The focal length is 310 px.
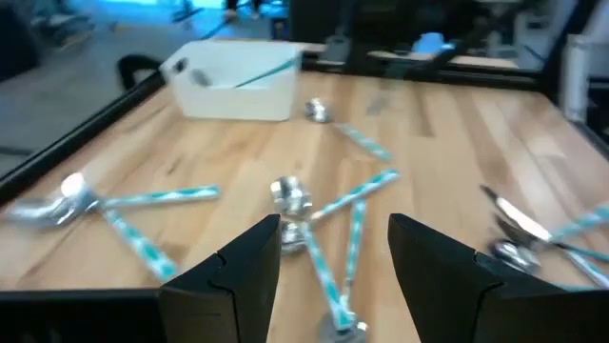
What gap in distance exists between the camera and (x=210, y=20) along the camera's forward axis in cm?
370.4

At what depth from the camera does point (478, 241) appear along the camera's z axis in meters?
0.312

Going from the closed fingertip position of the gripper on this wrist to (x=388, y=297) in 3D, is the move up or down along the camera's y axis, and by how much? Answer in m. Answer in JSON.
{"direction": "down", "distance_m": 0.086}

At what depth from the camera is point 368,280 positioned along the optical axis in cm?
27.5

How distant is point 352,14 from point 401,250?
1.931 feet

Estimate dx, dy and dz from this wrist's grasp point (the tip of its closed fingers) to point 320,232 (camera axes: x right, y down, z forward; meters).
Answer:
(0.003, 0.040, 0.207)

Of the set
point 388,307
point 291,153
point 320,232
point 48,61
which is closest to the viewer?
point 388,307

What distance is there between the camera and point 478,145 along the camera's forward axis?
44.9 centimetres

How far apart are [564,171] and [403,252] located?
443 mm

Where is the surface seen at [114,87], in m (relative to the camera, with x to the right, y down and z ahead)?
(-1.523, -0.689, 2.413)

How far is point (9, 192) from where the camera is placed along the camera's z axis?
1.112 ft

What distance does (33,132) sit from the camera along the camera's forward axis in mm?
1902

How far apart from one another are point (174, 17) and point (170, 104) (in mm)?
4015

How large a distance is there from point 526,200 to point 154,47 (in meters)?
3.534

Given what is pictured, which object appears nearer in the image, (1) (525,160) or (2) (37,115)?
(1) (525,160)

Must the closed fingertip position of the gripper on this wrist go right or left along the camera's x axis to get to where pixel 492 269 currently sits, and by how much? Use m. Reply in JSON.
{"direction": "right", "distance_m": 0.030}

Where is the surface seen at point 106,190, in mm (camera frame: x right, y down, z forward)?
(-234, 18, 356)

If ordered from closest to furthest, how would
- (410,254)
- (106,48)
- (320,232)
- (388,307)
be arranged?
(410,254) < (388,307) < (320,232) < (106,48)

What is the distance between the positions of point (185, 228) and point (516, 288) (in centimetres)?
30.8

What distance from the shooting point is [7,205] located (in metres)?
0.333

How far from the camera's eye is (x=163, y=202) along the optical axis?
342 mm

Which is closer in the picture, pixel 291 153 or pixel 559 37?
pixel 291 153

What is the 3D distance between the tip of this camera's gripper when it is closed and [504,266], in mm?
54

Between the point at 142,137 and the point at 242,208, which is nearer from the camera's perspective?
the point at 242,208

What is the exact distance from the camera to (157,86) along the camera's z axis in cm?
56.4

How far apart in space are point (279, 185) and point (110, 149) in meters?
0.255

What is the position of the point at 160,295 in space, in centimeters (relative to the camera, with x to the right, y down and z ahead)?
(-1.7, 1.4, 3.5)
